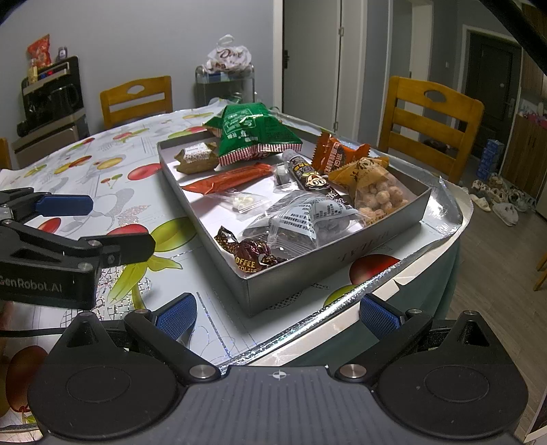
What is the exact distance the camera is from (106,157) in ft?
1.356

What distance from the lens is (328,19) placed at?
1.815 meters

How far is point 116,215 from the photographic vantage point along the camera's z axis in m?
0.245

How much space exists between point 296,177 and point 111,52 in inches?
61.60

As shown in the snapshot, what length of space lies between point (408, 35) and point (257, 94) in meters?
2.359

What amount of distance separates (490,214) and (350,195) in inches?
89.43

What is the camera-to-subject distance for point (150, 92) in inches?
44.70

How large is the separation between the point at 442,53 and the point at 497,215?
2306 mm

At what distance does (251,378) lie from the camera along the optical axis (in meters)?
0.053

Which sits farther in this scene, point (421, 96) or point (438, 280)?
point (421, 96)

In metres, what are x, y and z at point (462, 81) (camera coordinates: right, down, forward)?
(2.681, -2.220, 2.484)

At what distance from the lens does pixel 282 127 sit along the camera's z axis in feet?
1.006

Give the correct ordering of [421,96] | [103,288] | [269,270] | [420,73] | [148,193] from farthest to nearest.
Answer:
[420,73] > [421,96] > [148,193] > [103,288] > [269,270]

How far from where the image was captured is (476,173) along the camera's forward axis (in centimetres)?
222.7

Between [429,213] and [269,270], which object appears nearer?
[269,270]

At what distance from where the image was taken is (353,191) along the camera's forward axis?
0.240 m

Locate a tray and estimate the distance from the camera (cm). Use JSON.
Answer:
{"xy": [342, 253], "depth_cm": 16.6}

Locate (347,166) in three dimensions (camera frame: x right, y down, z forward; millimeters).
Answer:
(67, -65, 233)
